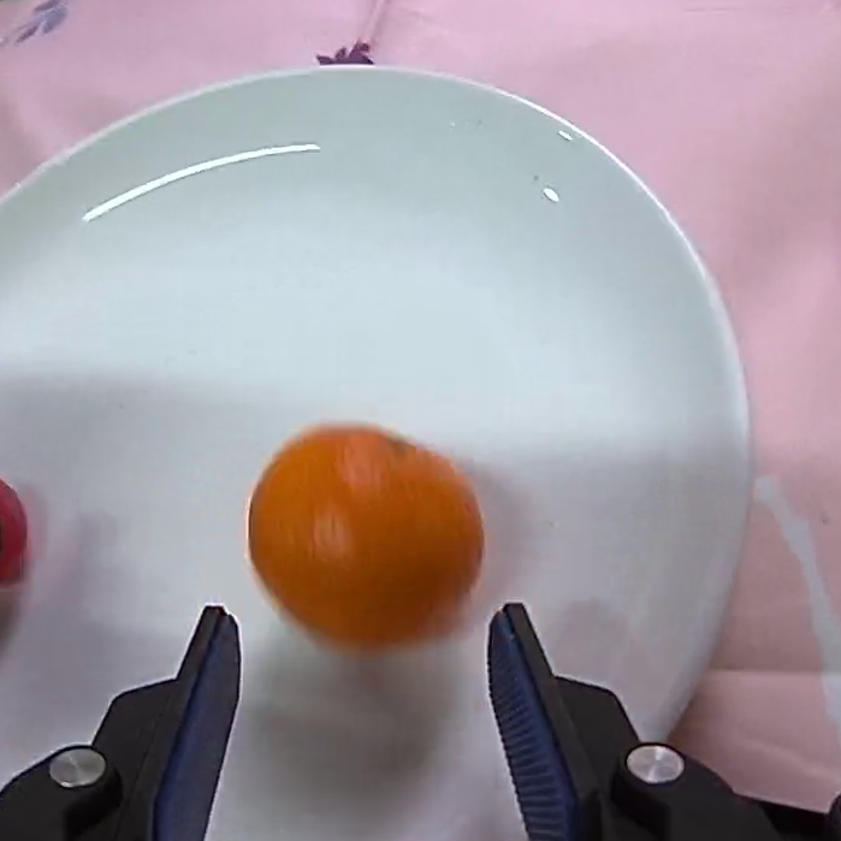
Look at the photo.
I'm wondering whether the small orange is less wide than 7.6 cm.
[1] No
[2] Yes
[2] Yes
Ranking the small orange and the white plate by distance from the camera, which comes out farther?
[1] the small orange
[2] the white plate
[2] the white plate
